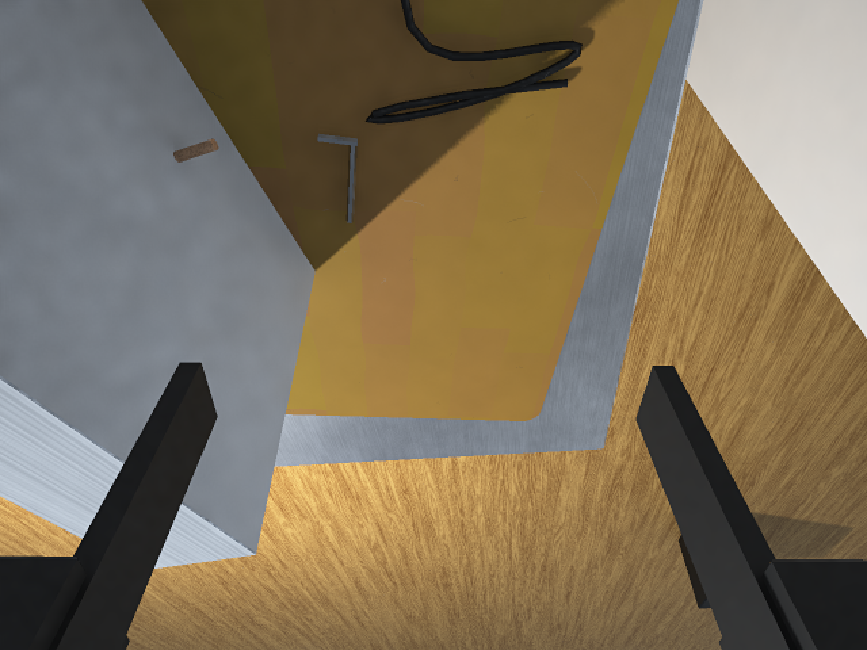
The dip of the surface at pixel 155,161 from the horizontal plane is 90°.
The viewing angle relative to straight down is 47°.
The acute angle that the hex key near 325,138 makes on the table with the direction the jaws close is 83°.
